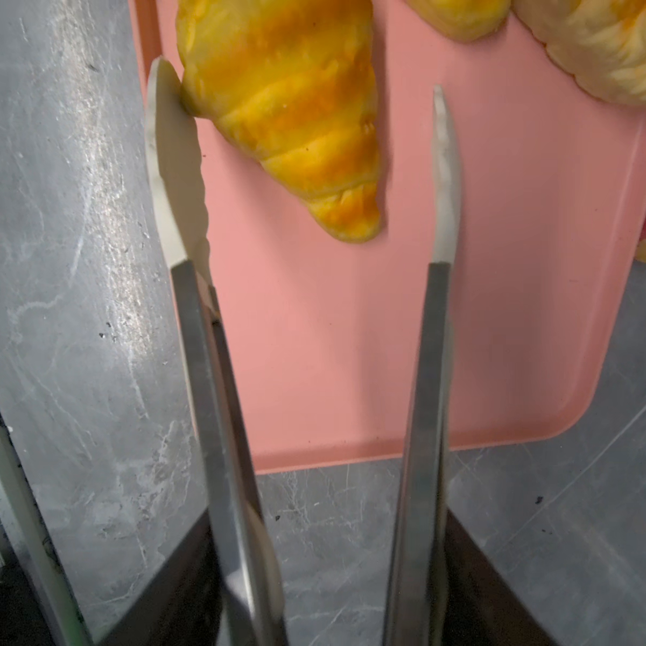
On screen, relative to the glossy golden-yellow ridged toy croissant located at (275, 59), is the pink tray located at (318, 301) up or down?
down
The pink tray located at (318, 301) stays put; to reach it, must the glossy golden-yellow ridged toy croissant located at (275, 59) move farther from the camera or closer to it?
farther
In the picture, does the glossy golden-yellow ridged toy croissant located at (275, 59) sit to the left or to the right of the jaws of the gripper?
left
